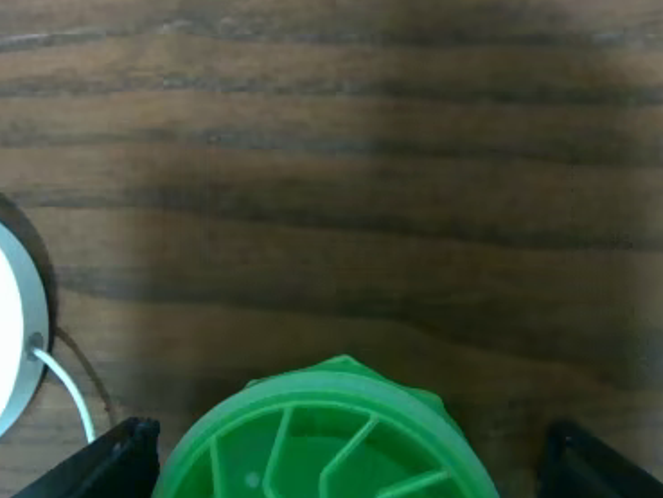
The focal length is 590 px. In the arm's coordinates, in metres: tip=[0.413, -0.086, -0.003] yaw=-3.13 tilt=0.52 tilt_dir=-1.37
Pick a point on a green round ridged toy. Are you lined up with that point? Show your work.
Green round ridged toy: at (326, 475)
Going straight down, the gripper lands at: (334, 450)
Error right in the image ≈ 0.001 m
Error up in the image ≈ 0.002 m
Image right, in the arm's axes = (cos(yaw), sin(yaw)) = (cos(-3.13), sin(-3.13)) = (-1.000, -0.012)
Image up, in the arm's axes = (-sin(yaw), cos(yaw)) = (0.012, -1.000)
Move = error right × image right + error up × image up = 0.001 × (-1.000, -0.012) + 0.002 × (0.012, -1.000) = (-0.001, -0.002) m
Target = tip + move = (0.413, -0.086) + (-0.001, -0.002) = (0.412, -0.088) m
Distance to move = √((-0.001)² + (-0.002)²) = 0.002 m
Lined up (within 0.02 m)? 0.002 < 0.02, so yes
